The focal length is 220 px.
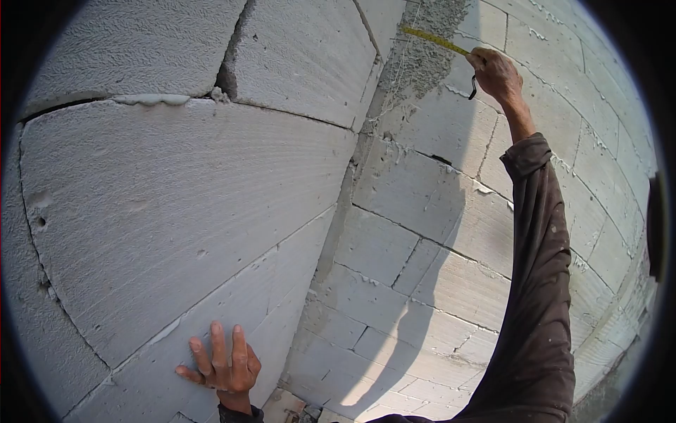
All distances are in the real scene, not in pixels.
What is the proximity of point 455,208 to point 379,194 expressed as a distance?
0.699 feet

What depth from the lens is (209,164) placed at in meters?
0.144

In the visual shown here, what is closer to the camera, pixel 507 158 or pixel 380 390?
pixel 507 158

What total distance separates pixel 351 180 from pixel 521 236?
44.4cm

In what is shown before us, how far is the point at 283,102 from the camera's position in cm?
18.9

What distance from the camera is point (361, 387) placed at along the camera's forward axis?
94.2cm

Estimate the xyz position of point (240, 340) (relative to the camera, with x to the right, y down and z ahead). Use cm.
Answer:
(-13.1, 15.9, 25.7)

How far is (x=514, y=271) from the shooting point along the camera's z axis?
240 mm

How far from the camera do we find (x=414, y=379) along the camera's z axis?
796 mm

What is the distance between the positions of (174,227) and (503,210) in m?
0.669

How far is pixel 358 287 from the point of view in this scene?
71.1cm

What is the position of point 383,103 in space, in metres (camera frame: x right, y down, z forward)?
(0.129, -0.317, 0.478)

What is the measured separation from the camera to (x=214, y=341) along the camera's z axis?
8.52 inches

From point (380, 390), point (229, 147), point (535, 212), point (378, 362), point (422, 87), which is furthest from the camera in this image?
point (380, 390)

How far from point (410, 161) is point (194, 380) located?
620mm

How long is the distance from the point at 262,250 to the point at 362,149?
0.379m

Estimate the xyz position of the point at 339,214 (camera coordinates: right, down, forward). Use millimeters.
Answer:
(18, -37, 632)

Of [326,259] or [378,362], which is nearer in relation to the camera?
[326,259]

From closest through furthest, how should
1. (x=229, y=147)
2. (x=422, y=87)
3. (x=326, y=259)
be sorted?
(x=229, y=147), (x=422, y=87), (x=326, y=259)

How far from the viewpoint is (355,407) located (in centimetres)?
107.1

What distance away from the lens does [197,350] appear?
0.190 m

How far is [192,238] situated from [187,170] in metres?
0.062

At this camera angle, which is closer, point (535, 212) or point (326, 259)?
point (535, 212)
